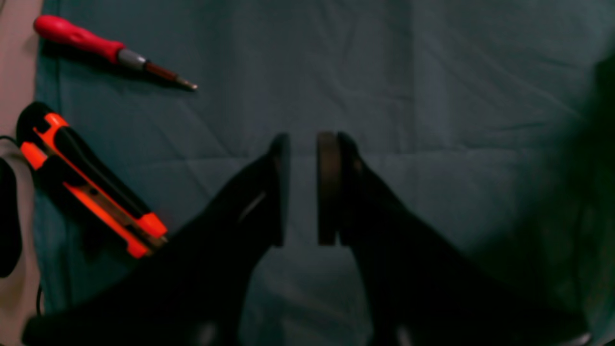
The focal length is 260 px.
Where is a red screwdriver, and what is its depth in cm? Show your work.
Location: (54, 28)
Edges: (34, 21), (176, 73)
Apparent span = sqrt((176 - 34)^2 + (73 - 21)^2) = 151 px
Real span ≈ 10.9 cm
Distance from the camera = focal length * real span / apparent span = 260 * 10.9 / 151 = 18.8 cm
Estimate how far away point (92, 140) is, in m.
0.206
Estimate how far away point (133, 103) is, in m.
0.204
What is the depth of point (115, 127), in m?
0.205
